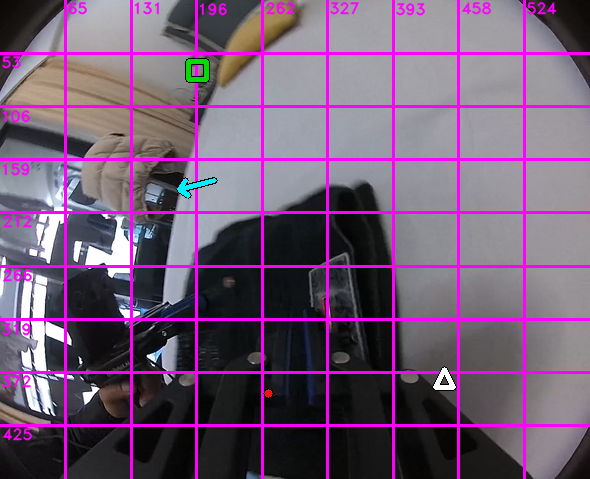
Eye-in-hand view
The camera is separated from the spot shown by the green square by 129.6 cm.
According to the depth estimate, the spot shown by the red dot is 6.6 cm from the camera.
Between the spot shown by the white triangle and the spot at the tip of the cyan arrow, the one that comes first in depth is the spot shown by the white triangle.
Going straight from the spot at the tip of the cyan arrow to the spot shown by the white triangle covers 156.6 cm.
